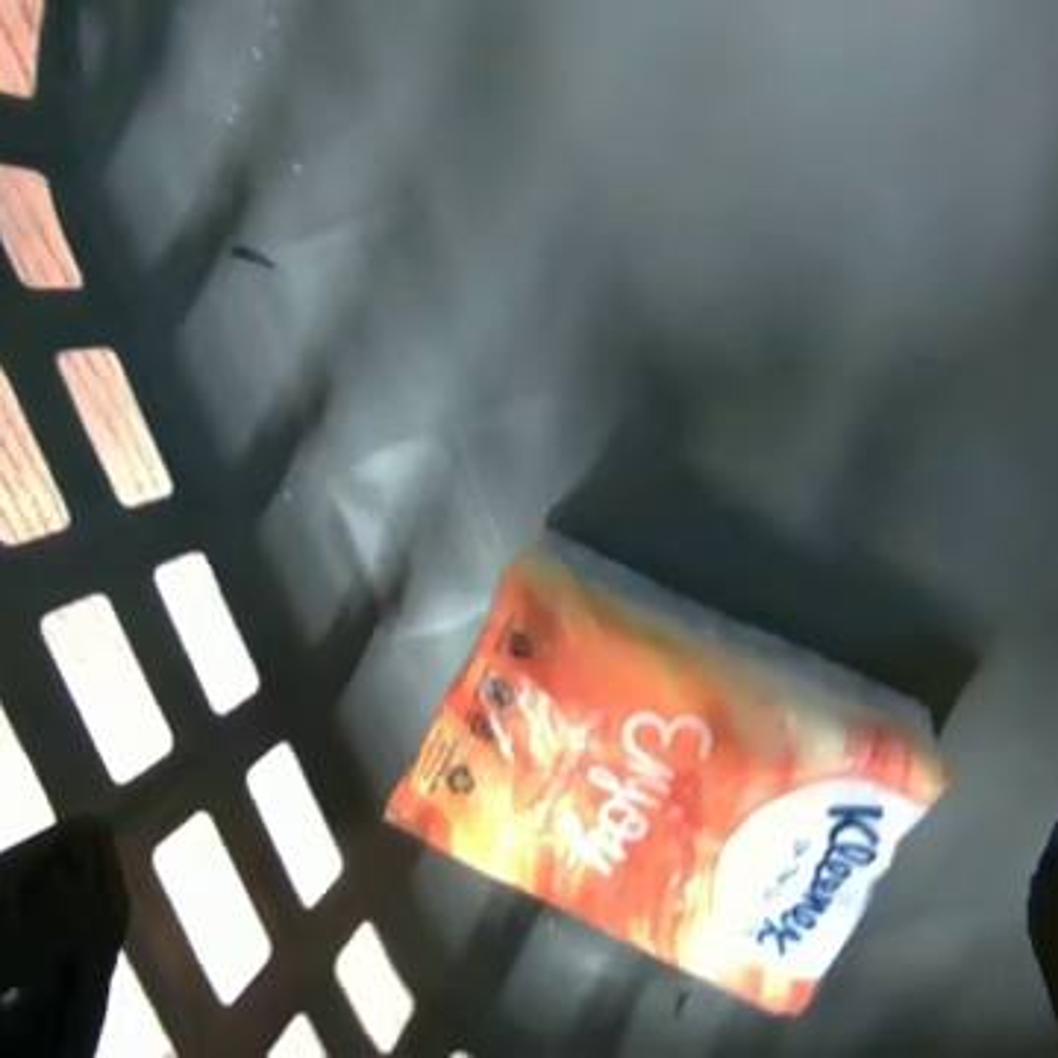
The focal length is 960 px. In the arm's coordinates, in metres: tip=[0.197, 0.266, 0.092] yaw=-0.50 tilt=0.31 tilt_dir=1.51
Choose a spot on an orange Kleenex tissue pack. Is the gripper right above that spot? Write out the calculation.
Orange Kleenex tissue pack: pixel (668, 780)
Spot straight below the gripper: (603, 704)
Gap right in the image ≈ 0.010 m
Gap up in the image ≈ -0.010 m
Image right, in the arm's axes = (cos(yaw), sin(yaw)) = (cos(-0.50), sin(-0.50)) = (0.878, -0.479)
Image up, in the arm's axes = (-sin(yaw), cos(yaw)) = (0.479, 0.878)
Move = gap right * image right + gap up * image up = 0.010 * (0.878, -0.479) + (-0.010) * (0.479, 0.878) = (0.004, -0.014) m
Target = tip + move = (0.197, 0.266) + (0.004, -0.014) = (0.201, 0.252) m
Distance to move = sqrt(0.004^2 + (-0.014)^2) = 0.015 m
Lined up (within 0.02 m)? 0.015 < 0.02, so yes
